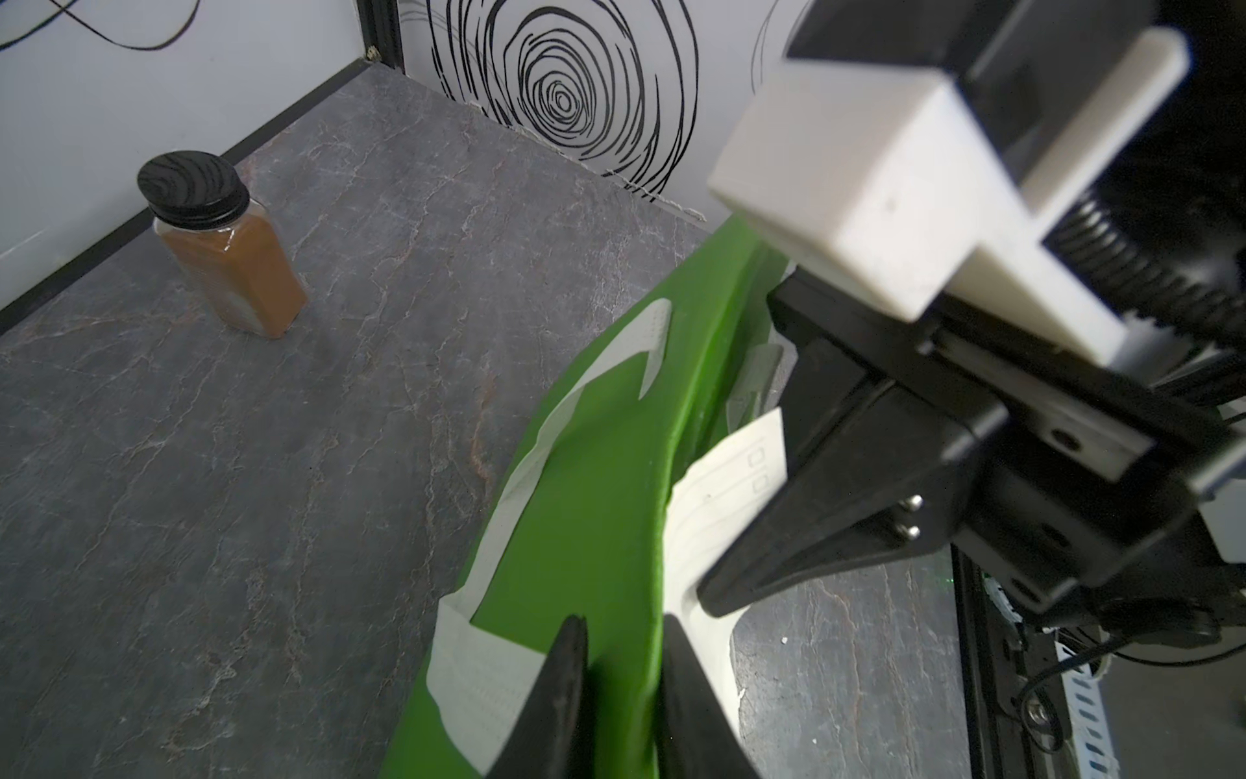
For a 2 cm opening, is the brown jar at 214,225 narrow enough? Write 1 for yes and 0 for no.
0
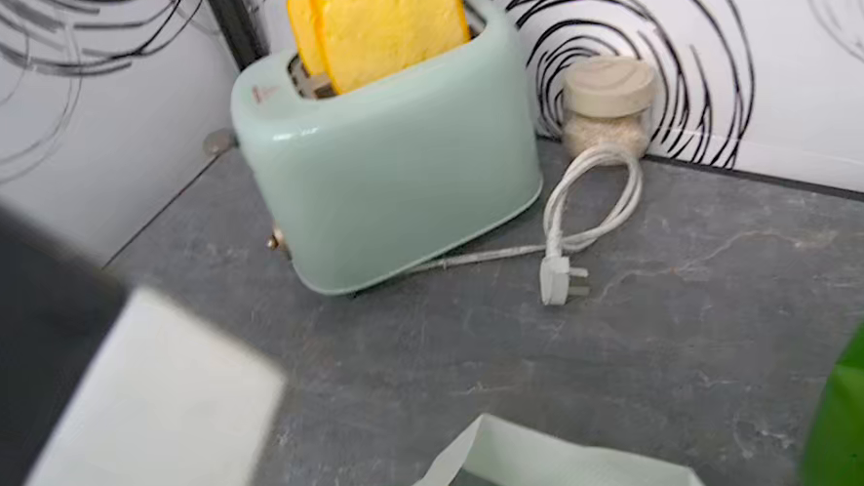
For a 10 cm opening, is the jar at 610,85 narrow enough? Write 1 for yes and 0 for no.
1
